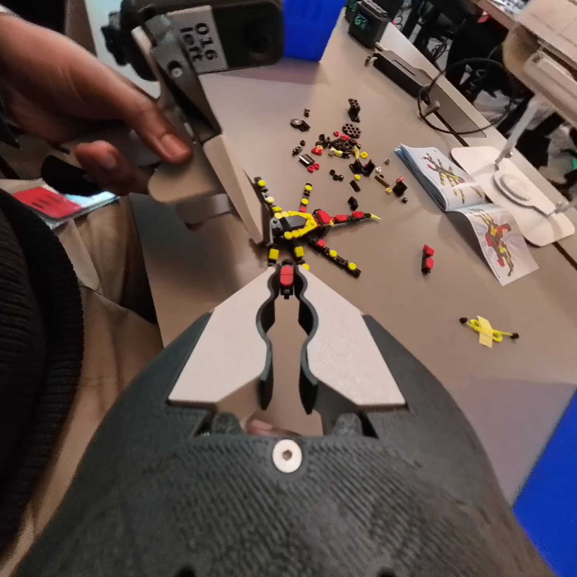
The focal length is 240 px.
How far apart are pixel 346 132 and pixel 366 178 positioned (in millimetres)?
96

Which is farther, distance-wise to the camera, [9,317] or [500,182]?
[500,182]

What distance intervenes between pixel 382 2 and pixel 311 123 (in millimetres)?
459

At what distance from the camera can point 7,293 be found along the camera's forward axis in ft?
0.457

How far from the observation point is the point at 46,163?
6.24 inches

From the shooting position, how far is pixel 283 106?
36.5 cm

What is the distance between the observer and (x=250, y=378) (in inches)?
2.73

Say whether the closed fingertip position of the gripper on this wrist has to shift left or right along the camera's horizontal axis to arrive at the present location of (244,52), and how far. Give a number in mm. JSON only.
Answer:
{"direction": "left", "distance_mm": 34}

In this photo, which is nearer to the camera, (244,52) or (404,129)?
(244,52)

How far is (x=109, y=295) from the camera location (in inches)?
11.02

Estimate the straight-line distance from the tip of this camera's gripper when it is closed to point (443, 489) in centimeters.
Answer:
12.3

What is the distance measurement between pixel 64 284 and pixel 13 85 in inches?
5.45

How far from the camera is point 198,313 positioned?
0.648ft

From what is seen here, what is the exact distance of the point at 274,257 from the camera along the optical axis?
0.228 metres

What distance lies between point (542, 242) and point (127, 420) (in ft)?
1.831

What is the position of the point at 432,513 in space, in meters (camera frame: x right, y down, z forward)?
(0.025, 0.039, 0.042)

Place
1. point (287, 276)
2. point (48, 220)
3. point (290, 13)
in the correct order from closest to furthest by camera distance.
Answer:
point (287, 276) → point (48, 220) → point (290, 13)

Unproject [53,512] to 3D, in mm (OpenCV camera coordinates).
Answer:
(-163, 156, 168)

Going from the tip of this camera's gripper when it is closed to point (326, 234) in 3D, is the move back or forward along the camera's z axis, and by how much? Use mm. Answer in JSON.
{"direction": "forward", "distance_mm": 121}

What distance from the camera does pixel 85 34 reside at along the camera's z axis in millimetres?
419

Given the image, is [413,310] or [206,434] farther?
[413,310]

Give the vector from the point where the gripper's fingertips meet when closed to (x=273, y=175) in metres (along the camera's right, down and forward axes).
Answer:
(-0.018, -0.123, 0.142)

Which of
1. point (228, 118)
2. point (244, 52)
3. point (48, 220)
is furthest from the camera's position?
point (228, 118)

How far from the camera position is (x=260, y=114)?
34.1 cm

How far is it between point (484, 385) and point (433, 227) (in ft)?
0.666

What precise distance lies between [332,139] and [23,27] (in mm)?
322

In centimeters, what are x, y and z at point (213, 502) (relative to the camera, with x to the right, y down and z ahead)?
(-1.3, 3.9, 4.3)
